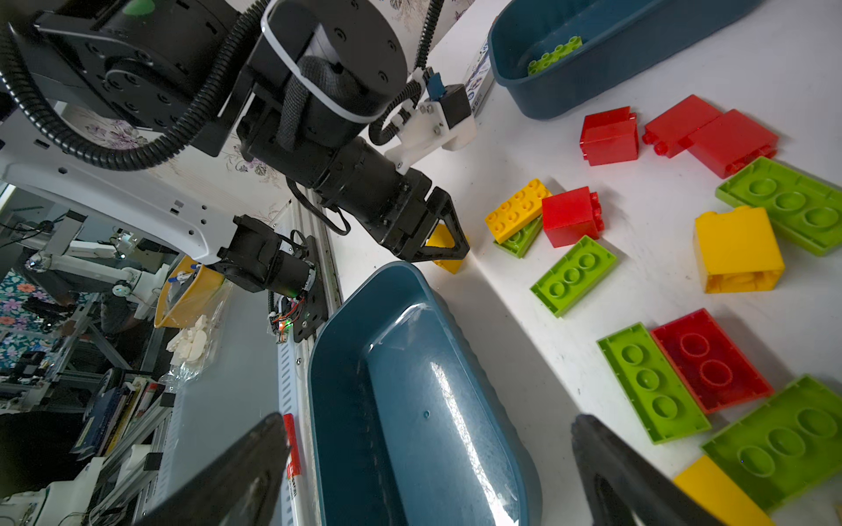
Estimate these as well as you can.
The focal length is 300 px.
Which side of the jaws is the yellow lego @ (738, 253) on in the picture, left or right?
right
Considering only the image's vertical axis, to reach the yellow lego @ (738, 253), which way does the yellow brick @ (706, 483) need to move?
up
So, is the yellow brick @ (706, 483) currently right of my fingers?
yes
